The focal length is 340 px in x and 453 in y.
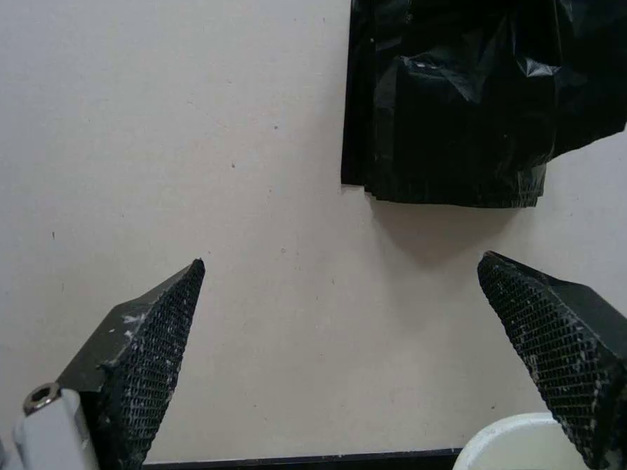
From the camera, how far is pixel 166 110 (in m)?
0.468

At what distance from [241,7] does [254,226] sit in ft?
0.736

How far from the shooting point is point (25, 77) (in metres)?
0.449

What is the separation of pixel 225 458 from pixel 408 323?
1.141 ft

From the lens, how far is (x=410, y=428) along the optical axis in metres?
0.589

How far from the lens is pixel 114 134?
0.469 metres

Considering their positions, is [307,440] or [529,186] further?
[307,440]

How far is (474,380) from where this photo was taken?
1.910 ft

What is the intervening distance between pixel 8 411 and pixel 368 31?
69.0 cm

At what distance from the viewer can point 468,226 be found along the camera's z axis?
0.529 metres

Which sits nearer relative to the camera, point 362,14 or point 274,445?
point 362,14

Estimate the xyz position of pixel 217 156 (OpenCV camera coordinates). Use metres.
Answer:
(-0.136, -0.083, 0.483)

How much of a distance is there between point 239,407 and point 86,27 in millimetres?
466

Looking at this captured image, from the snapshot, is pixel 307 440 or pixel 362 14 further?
pixel 307 440

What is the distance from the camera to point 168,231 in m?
0.497

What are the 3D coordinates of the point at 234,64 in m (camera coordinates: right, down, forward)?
(-0.108, -0.174, 0.465)

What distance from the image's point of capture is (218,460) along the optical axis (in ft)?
1.858

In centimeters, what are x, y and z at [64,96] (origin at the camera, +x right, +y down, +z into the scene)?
(-33.5, -14.0, 45.6)

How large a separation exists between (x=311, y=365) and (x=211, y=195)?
25.4cm

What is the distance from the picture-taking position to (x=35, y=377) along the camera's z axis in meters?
0.520

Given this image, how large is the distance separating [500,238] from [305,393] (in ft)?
1.194
